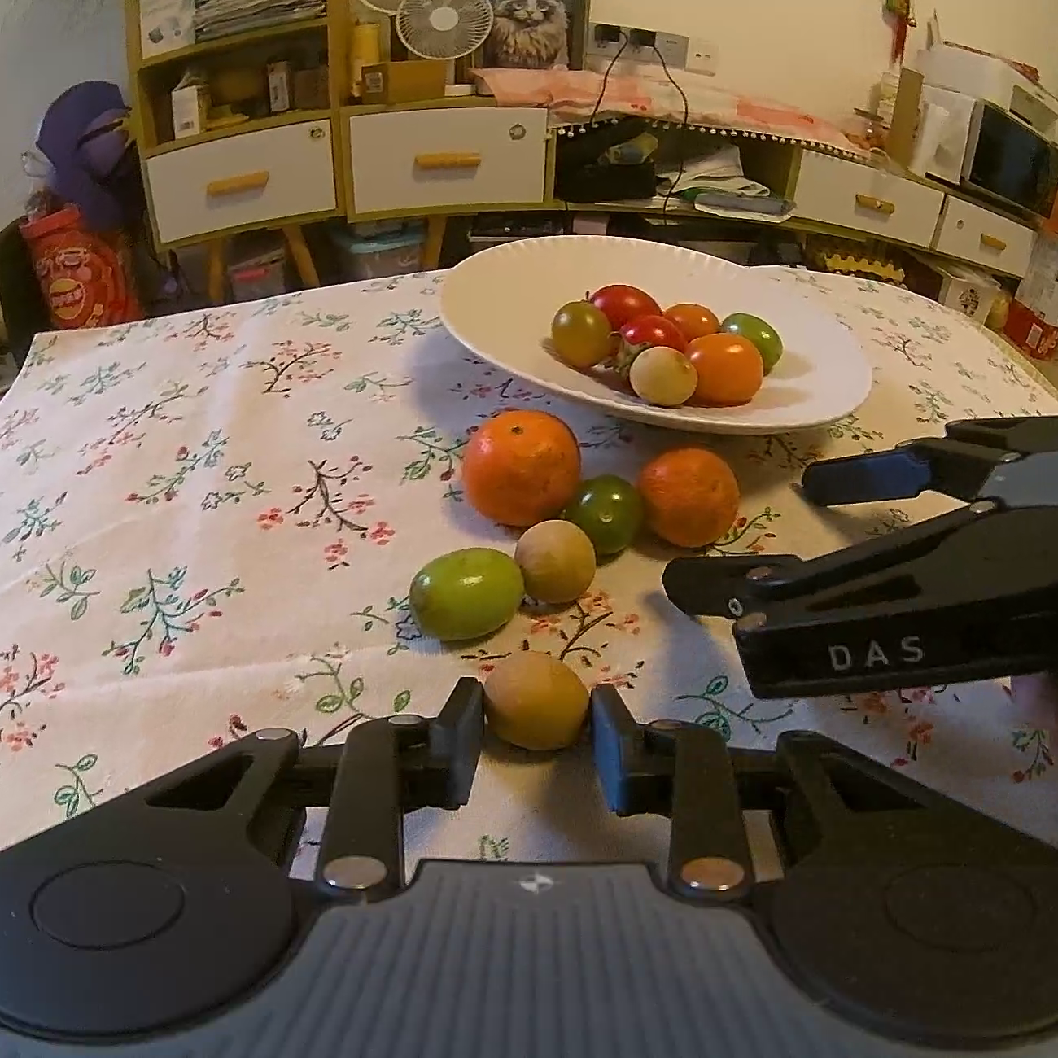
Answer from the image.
Would a small pan to the left move the floral cloth at (176, 545) closer to the edge of the picture?
Answer:
no
Hit the floral cloth at (176, 545) sideways toward the farthest side edge of the frame. Which way is that, right or left?
Answer:
right
